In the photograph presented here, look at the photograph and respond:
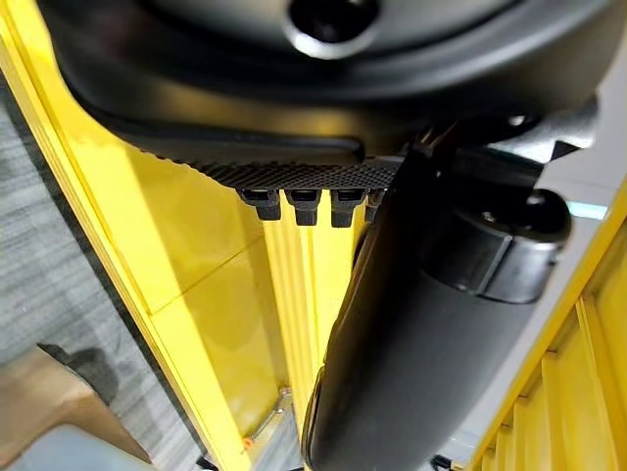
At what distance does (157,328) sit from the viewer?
62.2 centimetres

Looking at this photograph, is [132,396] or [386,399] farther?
[132,396]

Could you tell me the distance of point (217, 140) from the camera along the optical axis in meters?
0.060

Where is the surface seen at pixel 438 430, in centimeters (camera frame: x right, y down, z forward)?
(2.6, 4.3, 7.2)

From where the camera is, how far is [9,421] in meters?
0.447

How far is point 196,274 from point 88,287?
9.64 inches

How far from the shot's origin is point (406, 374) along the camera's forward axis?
0.066 metres

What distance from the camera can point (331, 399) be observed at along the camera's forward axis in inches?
3.12

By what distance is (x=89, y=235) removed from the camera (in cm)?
48.4

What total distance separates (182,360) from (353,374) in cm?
77.0

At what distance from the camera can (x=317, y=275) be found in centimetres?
29.5

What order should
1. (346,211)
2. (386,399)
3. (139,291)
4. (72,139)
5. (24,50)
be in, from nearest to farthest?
(386,399), (346,211), (24,50), (72,139), (139,291)

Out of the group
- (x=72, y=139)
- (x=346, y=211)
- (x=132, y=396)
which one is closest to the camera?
(x=346, y=211)

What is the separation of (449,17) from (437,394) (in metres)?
0.070

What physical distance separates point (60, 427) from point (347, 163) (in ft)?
2.101

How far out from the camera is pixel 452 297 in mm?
56

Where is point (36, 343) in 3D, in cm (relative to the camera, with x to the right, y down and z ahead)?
(-60.7, 19.2, 61.1)

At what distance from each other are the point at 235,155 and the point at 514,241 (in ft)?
0.189

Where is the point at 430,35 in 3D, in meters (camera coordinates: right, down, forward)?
(0.014, -0.031, 0.042)

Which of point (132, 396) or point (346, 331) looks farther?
point (132, 396)

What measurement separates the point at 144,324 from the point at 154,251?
0.153 m

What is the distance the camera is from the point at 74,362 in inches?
27.03

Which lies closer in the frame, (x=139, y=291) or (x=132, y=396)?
(x=139, y=291)
